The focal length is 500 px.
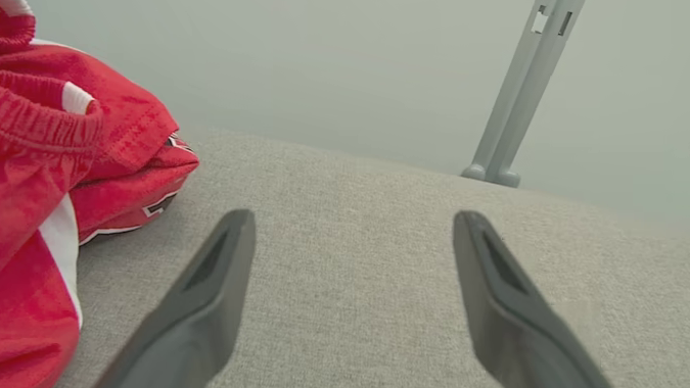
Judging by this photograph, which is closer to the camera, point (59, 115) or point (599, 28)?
point (59, 115)

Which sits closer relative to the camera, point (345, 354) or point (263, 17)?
point (345, 354)

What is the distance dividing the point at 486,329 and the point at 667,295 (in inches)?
12.82

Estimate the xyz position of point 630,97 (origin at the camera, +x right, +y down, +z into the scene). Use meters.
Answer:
(0.421, -0.143, 0.736)

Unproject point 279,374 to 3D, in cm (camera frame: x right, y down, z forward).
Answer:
(-3.0, 8.2, 22.5)

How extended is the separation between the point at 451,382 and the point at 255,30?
0.545 metres

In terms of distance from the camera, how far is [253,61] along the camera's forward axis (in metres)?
0.678

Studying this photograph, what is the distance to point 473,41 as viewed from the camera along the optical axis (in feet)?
2.235

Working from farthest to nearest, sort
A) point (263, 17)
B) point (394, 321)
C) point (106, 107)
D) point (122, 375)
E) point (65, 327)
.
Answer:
point (263, 17) > point (394, 321) > point (106, 107) > point (65, 327) > point (122, 375)

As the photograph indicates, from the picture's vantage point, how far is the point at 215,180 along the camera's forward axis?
0.347m

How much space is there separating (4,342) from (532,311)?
18.0cm

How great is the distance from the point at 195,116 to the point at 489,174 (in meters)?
0.453

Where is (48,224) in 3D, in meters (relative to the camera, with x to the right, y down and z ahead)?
(-0.130, 0.013, 0.214)

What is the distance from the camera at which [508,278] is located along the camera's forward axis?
3.63 inches

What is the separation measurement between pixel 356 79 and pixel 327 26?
82 mm

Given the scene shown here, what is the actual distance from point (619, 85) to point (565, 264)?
496 mm

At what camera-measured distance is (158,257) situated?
0.270 metres

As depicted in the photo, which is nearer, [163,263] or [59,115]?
[59,115]

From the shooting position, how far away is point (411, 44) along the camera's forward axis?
0.679 meters

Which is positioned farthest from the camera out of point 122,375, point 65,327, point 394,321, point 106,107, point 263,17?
point 263,17

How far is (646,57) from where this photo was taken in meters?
0.707

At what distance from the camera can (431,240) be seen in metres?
0.341

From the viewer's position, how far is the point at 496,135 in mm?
752
